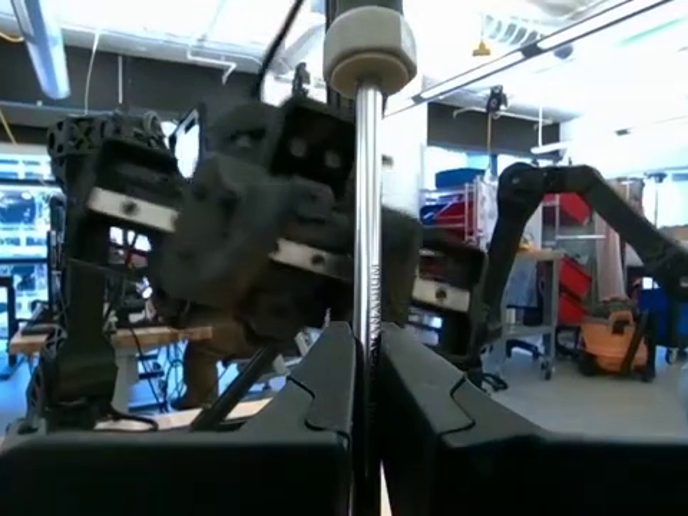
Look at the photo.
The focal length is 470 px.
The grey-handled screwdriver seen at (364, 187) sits 10.0 centimetres from the camera.
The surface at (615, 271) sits 375.4 centimetres from the camera.
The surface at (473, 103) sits 480.9 centimetres from the camera.
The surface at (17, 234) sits 345.7 centimetres from the camera.
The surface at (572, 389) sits 335.2 centimetres from the camera.
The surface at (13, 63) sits 336.6 centimetres from the camera.
